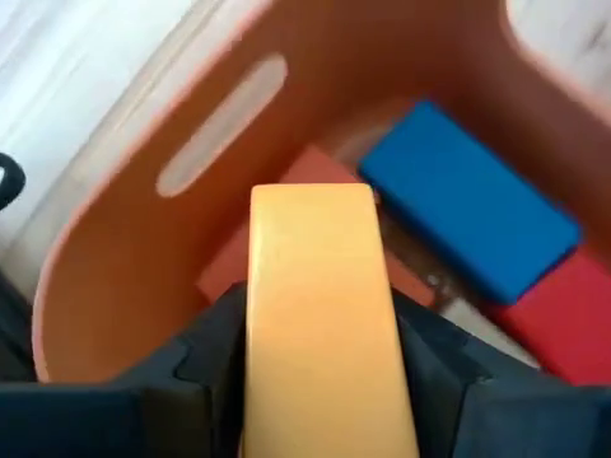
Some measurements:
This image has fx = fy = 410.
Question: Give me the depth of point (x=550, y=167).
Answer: Roughly 5.2 inches from the viewpoint.

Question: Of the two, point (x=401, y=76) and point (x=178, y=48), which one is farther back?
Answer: Farther: point (x=178, y=48)

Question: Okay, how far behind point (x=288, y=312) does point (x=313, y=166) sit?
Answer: Roughly 2.2 inches.

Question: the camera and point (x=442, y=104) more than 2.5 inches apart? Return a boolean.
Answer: True

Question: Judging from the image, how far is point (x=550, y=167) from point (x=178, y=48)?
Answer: Roughly 5.8 inches.

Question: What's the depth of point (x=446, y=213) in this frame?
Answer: Looks like 4.9 inches.

